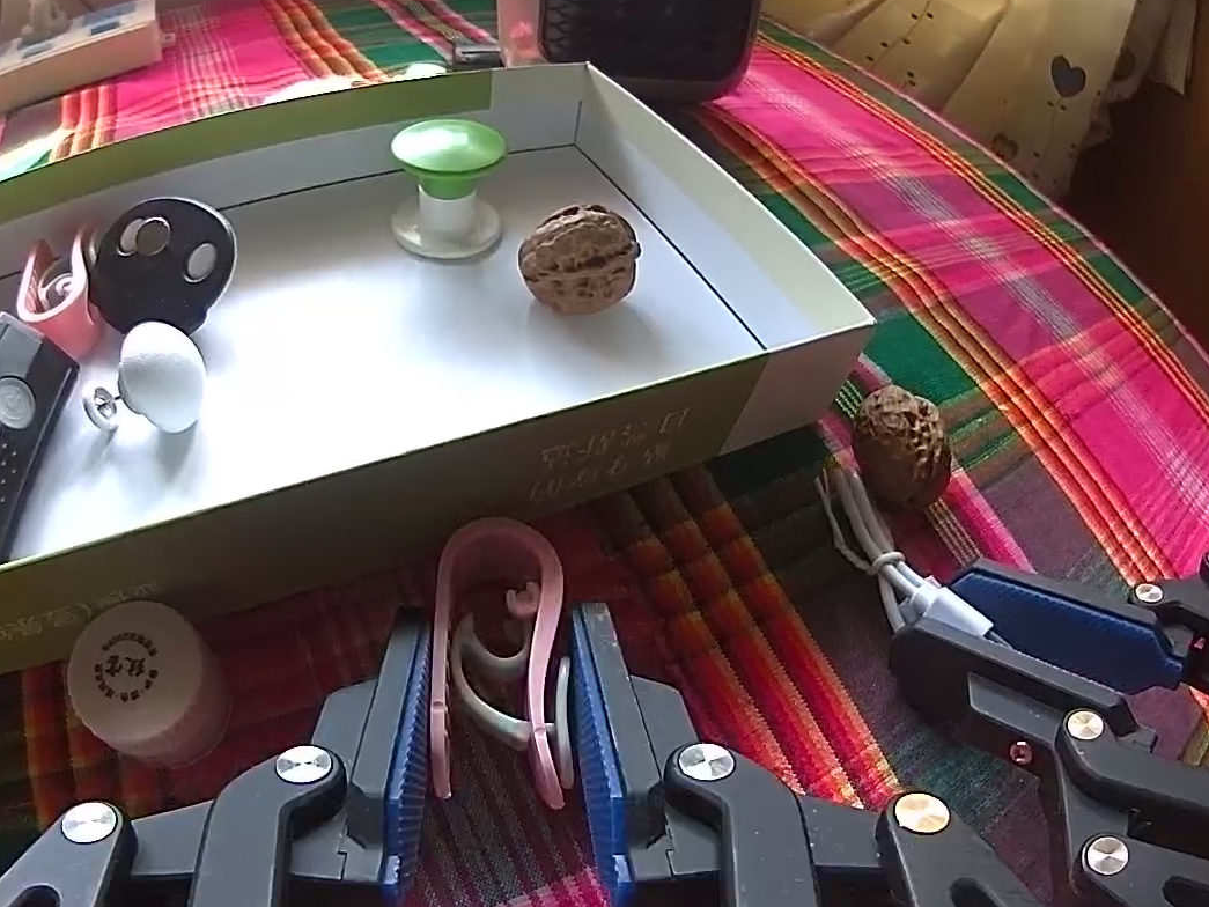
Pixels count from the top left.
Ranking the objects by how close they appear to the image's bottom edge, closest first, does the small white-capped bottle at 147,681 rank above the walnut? yes
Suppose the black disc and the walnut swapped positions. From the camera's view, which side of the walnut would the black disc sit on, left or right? right
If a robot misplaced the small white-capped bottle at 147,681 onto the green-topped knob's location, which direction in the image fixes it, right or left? left
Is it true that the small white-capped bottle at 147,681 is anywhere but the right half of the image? yes
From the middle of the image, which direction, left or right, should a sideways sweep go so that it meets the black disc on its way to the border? left
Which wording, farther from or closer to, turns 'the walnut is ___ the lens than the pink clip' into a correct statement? farther from
